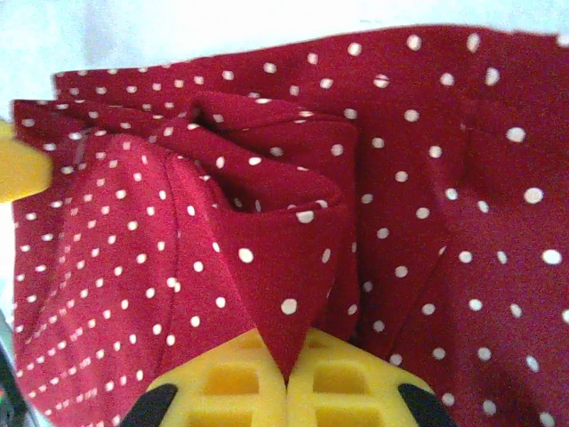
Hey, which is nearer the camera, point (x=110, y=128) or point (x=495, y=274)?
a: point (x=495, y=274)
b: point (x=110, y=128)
a
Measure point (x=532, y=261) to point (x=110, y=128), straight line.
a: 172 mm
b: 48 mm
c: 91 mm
a
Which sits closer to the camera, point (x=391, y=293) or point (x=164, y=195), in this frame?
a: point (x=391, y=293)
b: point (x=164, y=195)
a
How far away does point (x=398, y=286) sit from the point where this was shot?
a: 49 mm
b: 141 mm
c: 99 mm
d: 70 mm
c
